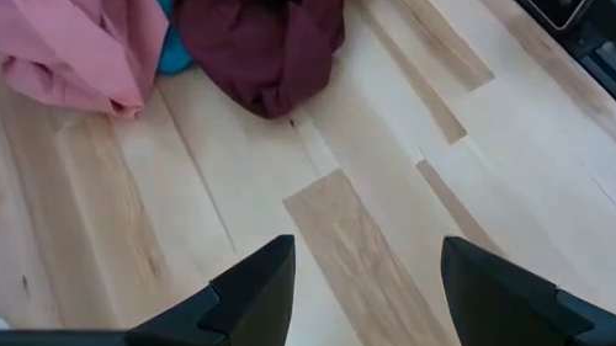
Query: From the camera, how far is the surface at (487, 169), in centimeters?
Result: 25.6 centimeters or so.
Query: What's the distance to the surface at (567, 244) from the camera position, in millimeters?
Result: Somewhere near 231 millimeters.
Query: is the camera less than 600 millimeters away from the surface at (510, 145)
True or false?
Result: true
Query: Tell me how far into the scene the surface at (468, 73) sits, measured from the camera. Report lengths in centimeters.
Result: Maybe 28.3 centimeters.
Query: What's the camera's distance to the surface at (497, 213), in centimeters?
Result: It's roughly 24.5 centimeters from the lens.
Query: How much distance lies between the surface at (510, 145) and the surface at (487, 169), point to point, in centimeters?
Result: About 2.4 centimeters, straight-line.
